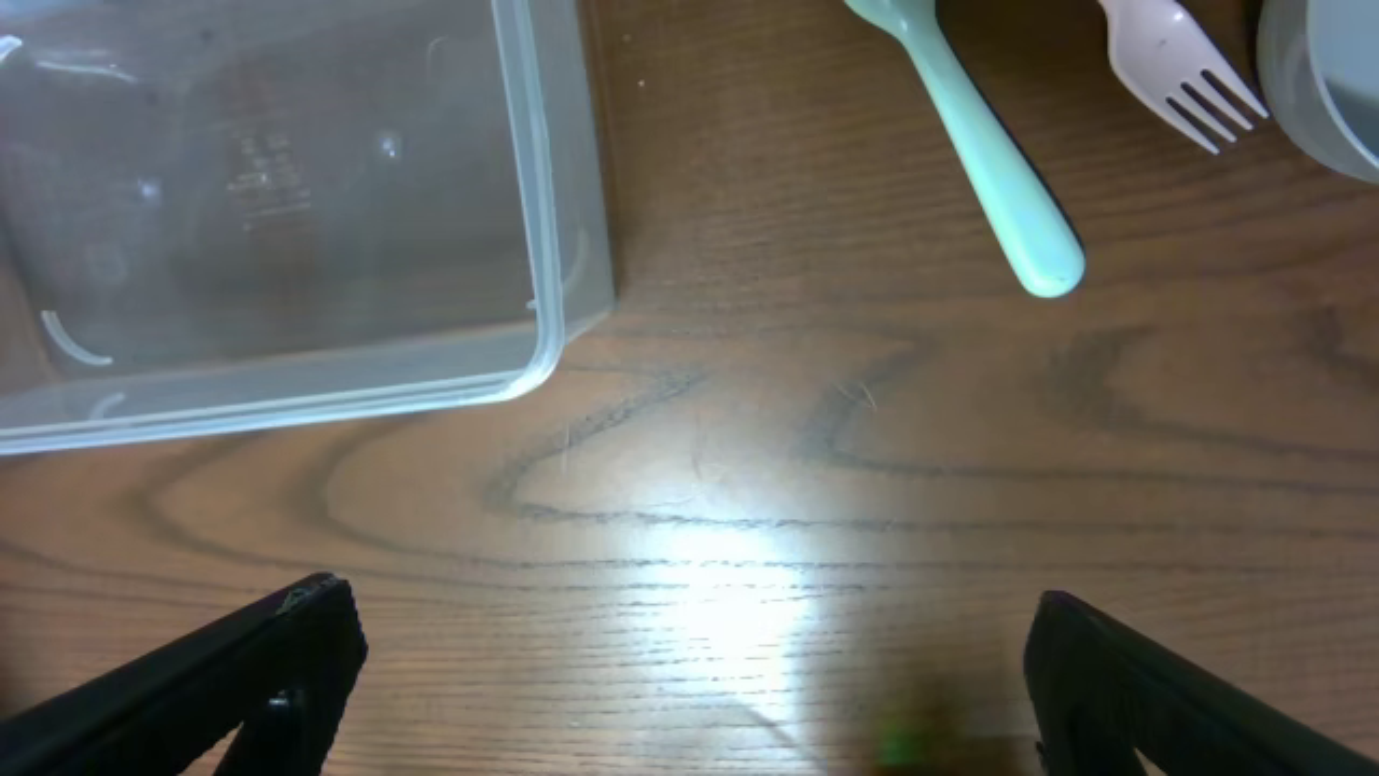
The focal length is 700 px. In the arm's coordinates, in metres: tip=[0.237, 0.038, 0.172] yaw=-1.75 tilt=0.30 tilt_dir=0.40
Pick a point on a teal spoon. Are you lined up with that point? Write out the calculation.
Teal spoon: pixel (981, 141)
Spot straight below the gripper: (763, 391)
Offset right in the image ≈ 0.073 m
Offset up in the image ≈ 0.090 m
Image right, in the arm's axes = (cos(yaw), sin(yaw)) = (cos(-1.75), sin(-1.75)) = (-0.178, -0.984)
Image up, in the arm's axes = (-sin(yaw), cos(yaw)) = (0.984, -0.178)
Move = offset right × image right + offset up × image up = 0.073 × (-0.178, -0.984) + 0.090 × (0.984, -0.178) = (0.076, -0.088) m
Target = tip + move = (0.237, 0.038) + (0.076, -0.088) = (0.313, -0.050) m
Distance to move = √(0.076² + (-0.088)²) = 0.116 m
Lined up (within 0.02 m)? 0.116 ≥ 0.02, so no
